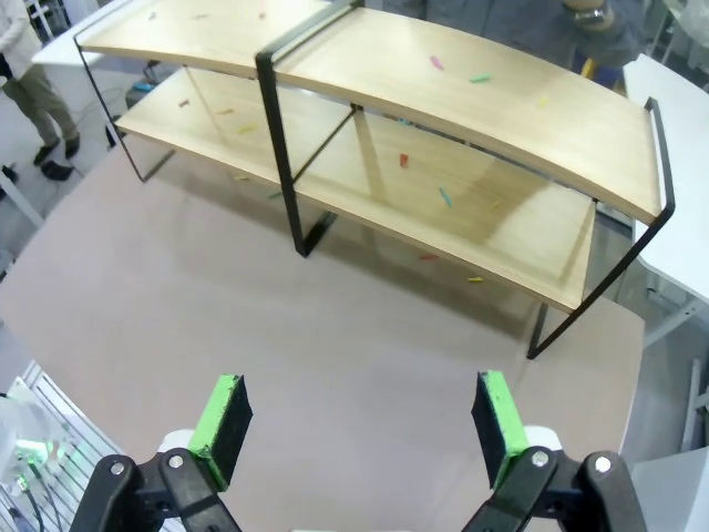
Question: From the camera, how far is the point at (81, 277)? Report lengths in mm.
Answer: 648 millimeters.

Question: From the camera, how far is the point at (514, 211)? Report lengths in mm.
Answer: 500 millimeters.

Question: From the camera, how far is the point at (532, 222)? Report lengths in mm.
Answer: 490 millimeters.

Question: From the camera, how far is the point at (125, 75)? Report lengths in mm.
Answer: 2338 millimeters.

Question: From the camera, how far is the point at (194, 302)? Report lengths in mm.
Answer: 620 millimeters.

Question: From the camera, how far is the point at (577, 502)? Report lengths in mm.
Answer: 76 millimeters.

